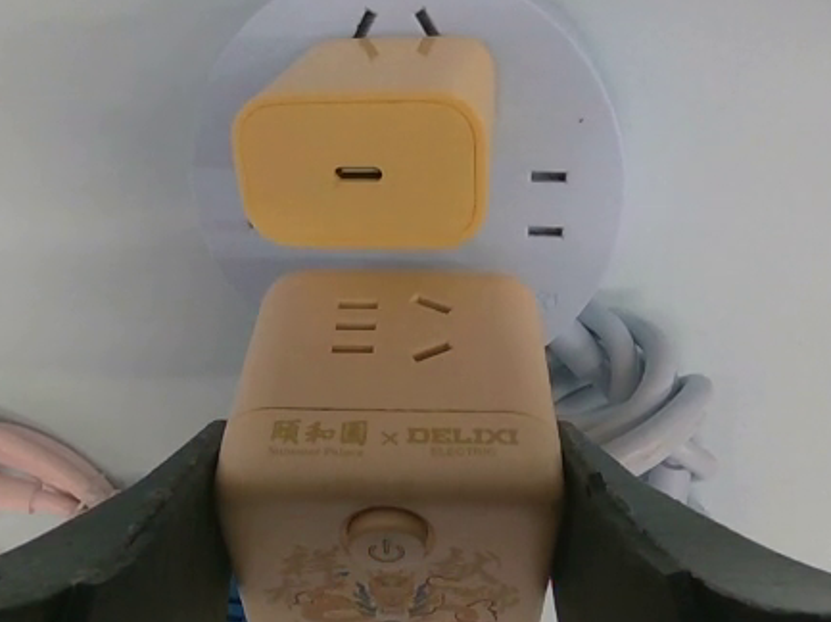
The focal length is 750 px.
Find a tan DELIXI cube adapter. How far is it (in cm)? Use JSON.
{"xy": [390, 469], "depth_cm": 11.8}
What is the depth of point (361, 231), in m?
0.126
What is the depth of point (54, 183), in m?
0.209
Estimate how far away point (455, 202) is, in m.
0.122
